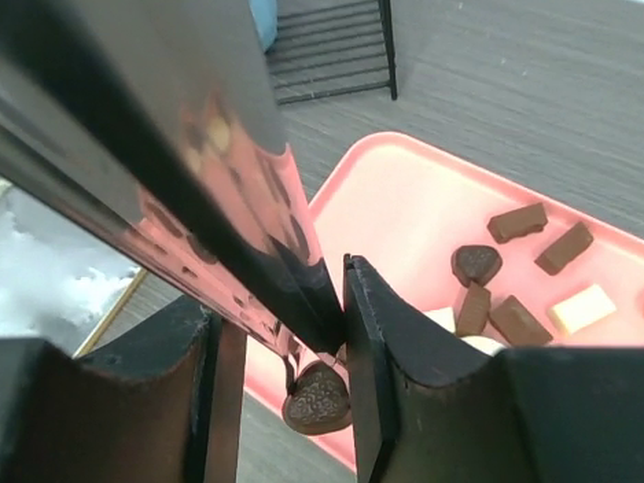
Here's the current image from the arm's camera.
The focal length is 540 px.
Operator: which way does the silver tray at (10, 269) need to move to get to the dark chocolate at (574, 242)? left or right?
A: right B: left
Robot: A
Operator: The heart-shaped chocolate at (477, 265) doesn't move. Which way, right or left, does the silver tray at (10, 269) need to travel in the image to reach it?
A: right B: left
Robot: A
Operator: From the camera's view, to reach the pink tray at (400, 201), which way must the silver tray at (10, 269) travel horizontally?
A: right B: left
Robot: A
